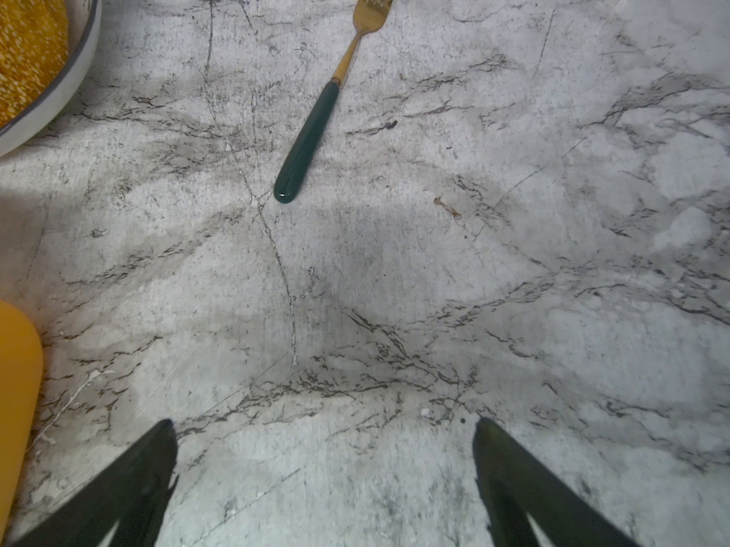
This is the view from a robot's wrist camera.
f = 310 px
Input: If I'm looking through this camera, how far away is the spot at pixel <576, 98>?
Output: It's about 22.8 cm away.
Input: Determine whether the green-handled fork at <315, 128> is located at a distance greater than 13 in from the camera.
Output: No.
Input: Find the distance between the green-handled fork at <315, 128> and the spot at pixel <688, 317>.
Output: They're about 23.8 cm apart.
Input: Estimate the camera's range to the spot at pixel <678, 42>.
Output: Approximately 24.7 cm.
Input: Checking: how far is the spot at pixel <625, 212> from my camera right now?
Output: That's 21.0 cm.
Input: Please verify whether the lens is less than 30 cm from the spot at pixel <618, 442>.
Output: Yes.
